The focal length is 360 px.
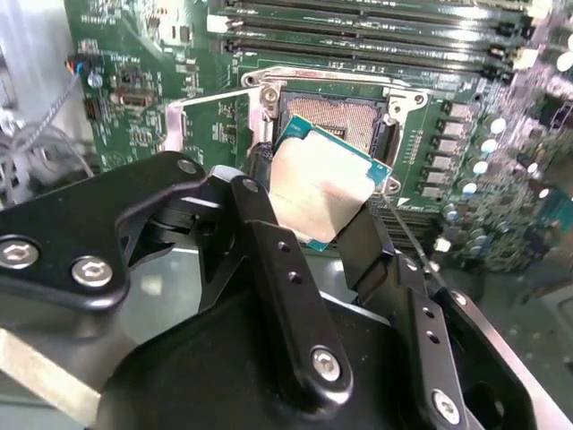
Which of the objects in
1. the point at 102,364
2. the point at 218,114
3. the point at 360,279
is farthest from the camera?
the point at 218,114

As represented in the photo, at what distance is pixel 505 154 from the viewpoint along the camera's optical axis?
8.33 inches

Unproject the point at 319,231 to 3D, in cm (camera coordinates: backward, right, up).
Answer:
(-16.4, 1.6, -0.9)

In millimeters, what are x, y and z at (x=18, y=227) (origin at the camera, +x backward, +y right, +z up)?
(-63, -48, -3)

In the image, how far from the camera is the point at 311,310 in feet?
0.242

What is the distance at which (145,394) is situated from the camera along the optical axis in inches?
2.07

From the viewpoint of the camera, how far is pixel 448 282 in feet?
0.828

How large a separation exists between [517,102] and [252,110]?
14.7cm

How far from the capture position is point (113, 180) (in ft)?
0.285

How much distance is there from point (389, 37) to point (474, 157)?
0.089 m

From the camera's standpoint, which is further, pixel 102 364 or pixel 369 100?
pixel 369 100

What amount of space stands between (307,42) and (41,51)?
6.14 inches

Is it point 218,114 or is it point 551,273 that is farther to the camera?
point 551,273

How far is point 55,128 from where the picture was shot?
0.232 meters

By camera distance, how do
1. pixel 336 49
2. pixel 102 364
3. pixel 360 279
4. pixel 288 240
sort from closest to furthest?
pixel 102 364 < pixel 288 240 < pixel 360 279 < pixel 336 49

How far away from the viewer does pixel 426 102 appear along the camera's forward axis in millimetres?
196

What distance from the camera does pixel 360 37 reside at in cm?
17.8

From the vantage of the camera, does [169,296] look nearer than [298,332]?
No

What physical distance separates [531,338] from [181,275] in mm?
221

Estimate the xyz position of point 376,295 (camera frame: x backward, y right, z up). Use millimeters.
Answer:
(-121, 31, -28)

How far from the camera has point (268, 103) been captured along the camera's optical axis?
19.6 centimetres

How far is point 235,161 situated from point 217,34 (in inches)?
2.87

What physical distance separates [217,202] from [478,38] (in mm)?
159
